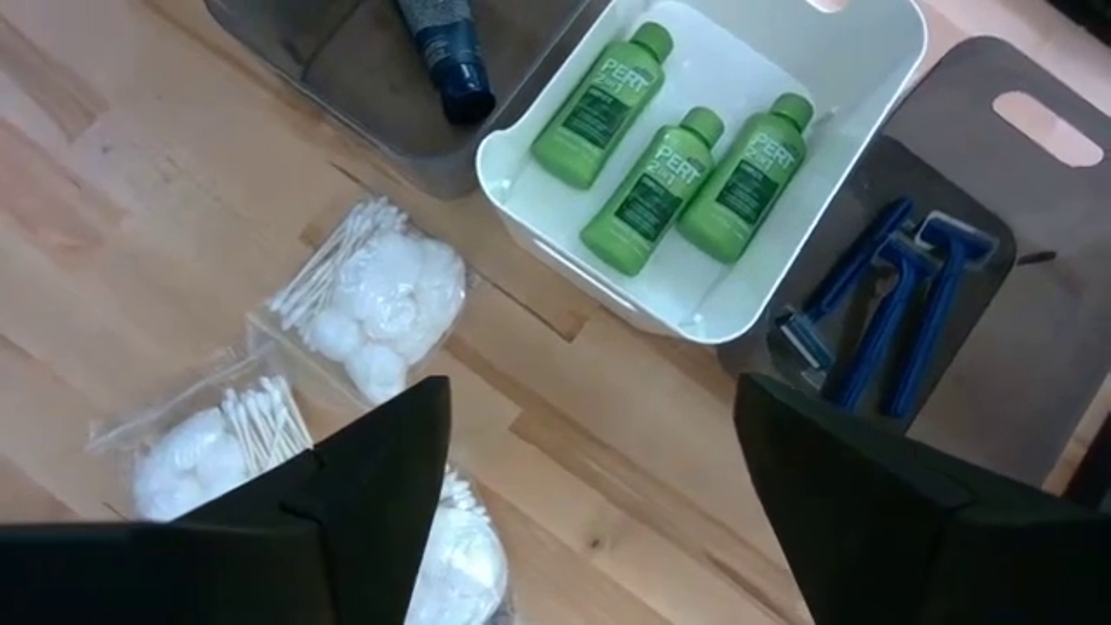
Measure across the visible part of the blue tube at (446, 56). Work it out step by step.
Actual size ≈ 3.1 cm
Edge pixels: (427, 65), (478, 43)
Apparent size = √((478 − 427)² + (65 − 43)²) = 56 px
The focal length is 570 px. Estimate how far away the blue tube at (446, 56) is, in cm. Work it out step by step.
Distance = focal length × actual size ÷ apparent size = 570 × 3.1 ÷ 56 = 31.6 cm
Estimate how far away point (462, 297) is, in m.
0.298
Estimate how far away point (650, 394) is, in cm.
31.4
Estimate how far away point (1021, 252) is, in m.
0.332
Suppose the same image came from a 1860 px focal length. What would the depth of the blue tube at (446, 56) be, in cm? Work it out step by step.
Distance = focal length × actual size ÷ apparent size = 1860 × 3.1 ÷ 56 = 103.0 cm
